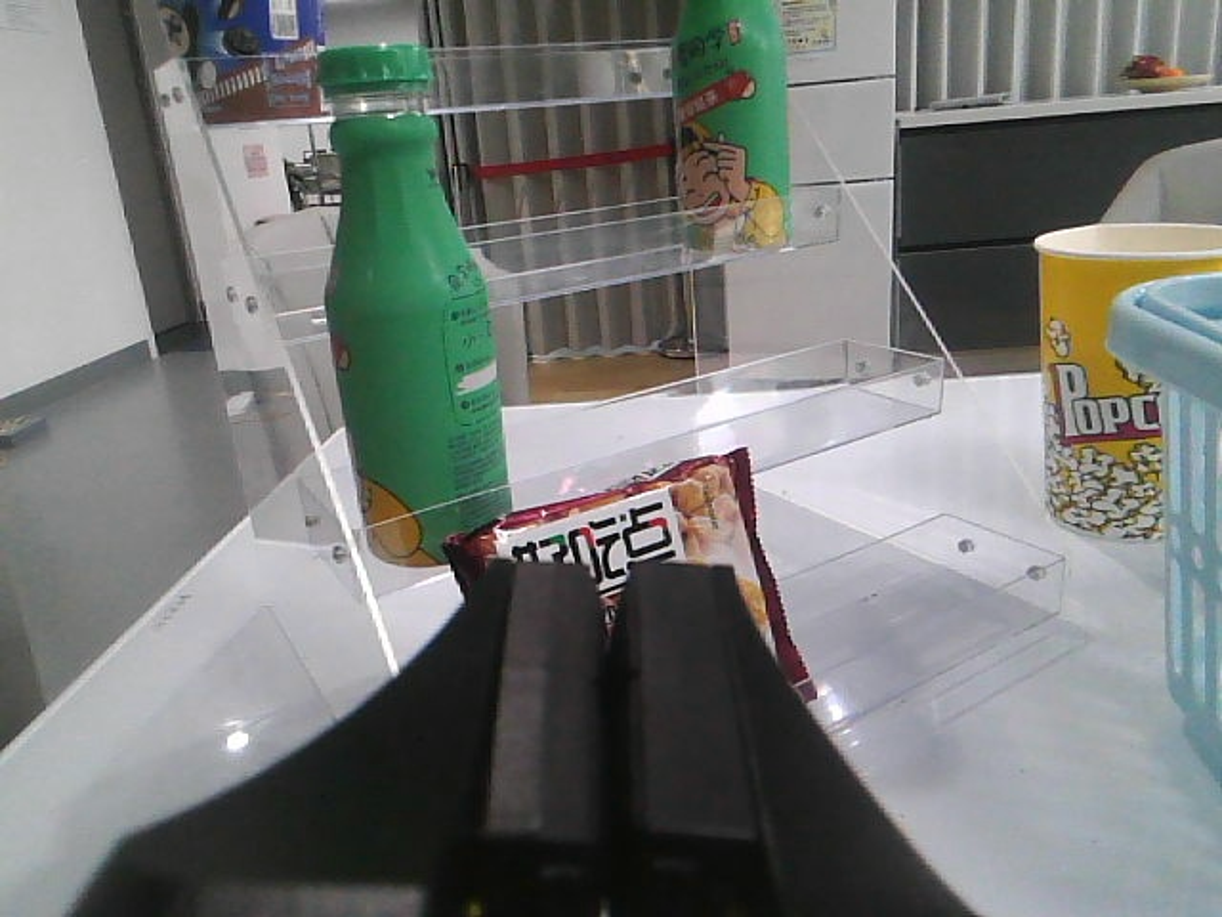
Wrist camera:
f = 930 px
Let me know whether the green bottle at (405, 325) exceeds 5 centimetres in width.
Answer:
yes
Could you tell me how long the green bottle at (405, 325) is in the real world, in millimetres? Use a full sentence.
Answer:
The true length of the green bottle at (405, 325), not its pixel size, is 199 millimetres.
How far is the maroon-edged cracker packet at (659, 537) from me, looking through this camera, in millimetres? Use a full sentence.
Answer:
In this image, the depth of the maroon-edged cracker packet at (659, 537) is roughly 388 millimetres.
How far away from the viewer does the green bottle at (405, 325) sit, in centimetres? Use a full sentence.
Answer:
The green bottle at (405, 325) is at a depth of 36.1 centimetres.
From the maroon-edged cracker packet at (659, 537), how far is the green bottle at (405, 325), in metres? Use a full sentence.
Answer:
Measured in 3D, the distance from the maroon-edged cracker packet at (659, 537) to the green bottle at (405, 325) is 0.134 metres.
